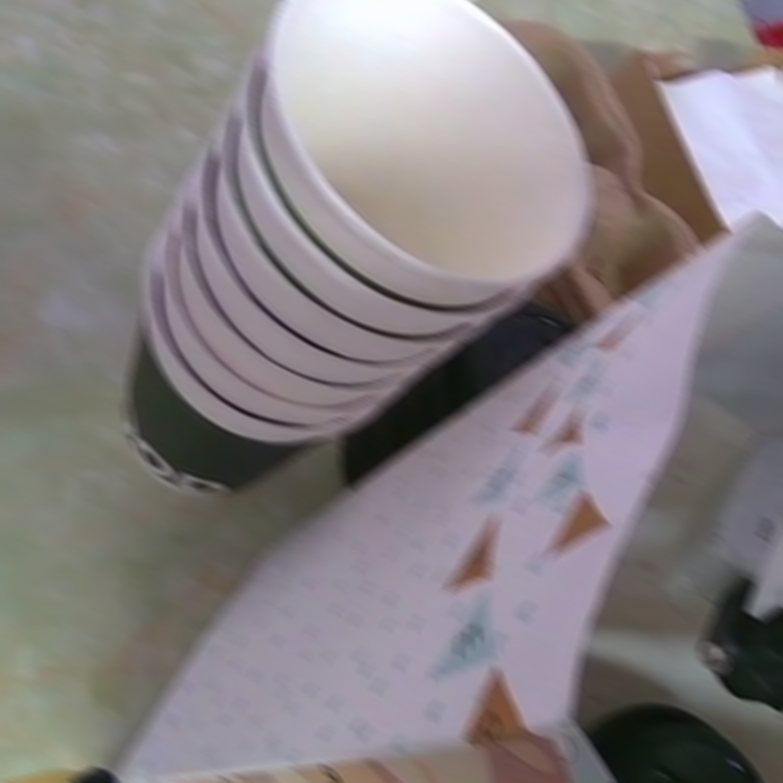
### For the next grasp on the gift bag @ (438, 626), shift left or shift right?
left

